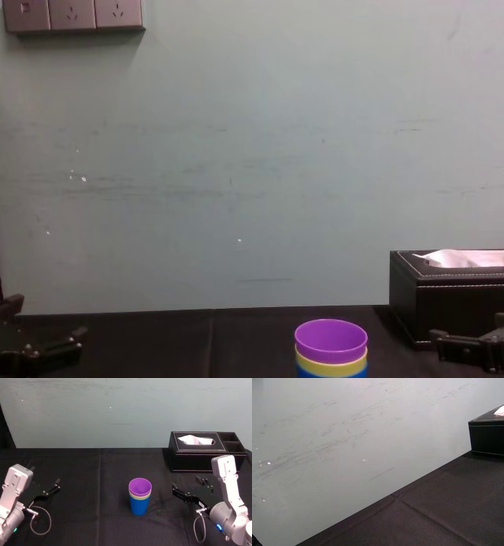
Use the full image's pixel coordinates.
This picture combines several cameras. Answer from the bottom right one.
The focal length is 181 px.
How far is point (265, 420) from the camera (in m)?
0.577
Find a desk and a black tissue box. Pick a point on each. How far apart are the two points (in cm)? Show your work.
Desk: at (450, 492), depth: about 44.9 cm
Black tissue box: at (488, 437), depth: about 46.6 cm
Offset in the image plane: about 17.9 cm
Depth offset = 46.6 - 44.9 = 1.7 cm
Distance = sqrt(offset in the image plane^2 + depth offset^2) = sqrt(17.9^2 + 1.7^2) = 18.0 cm
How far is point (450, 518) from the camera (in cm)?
36.5
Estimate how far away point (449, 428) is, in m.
0.788
